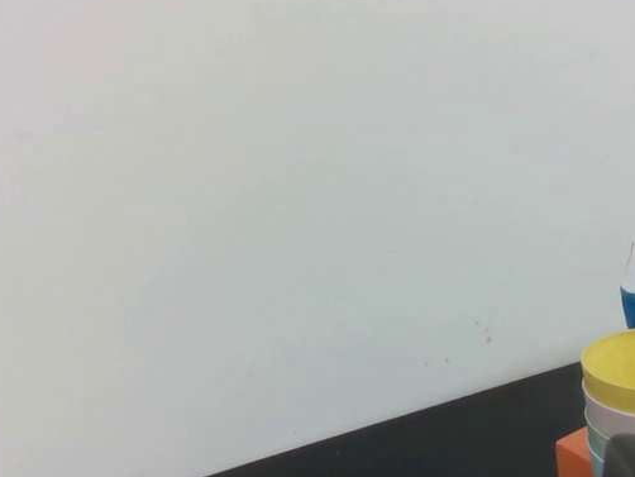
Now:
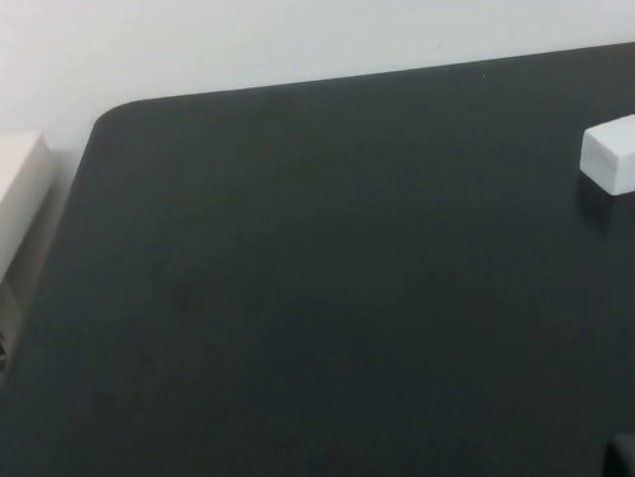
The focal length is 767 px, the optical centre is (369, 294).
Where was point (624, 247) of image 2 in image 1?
out of view
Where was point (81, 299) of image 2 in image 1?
out of view
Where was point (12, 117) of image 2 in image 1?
out of view
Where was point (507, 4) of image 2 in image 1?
[347, 388]
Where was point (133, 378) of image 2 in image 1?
out of view
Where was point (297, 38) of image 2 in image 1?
[168, 449]
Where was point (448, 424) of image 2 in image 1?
out of view
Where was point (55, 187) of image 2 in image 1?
out of view
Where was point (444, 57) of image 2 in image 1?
[302, 438]
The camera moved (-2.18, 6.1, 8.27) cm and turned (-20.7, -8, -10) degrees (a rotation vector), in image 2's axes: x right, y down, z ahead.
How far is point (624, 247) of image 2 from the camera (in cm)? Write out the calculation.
Match in image 1: out of view, so can't triangulate
Depth by eye ≈ 40.2 cm
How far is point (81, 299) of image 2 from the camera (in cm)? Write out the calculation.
Match in image 1: out of view, so can't triangulate
Depth by eye ≈ 40.5 cm
